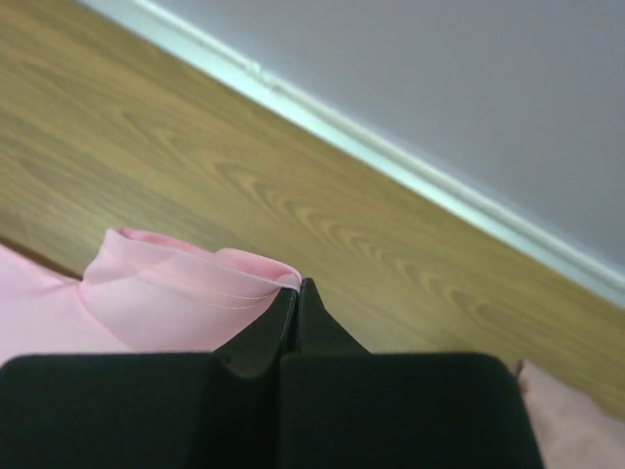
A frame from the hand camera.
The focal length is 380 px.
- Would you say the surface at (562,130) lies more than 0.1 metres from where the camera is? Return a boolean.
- true
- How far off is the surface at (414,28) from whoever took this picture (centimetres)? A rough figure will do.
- Close to 22 centimetres.
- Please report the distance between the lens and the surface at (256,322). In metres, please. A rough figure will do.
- Depth: 0.10 metres.
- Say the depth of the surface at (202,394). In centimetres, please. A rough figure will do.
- About 4 centimetres.
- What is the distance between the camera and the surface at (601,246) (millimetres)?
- Somewhere near 306 millimetres.
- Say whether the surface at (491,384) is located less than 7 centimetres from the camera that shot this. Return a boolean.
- true
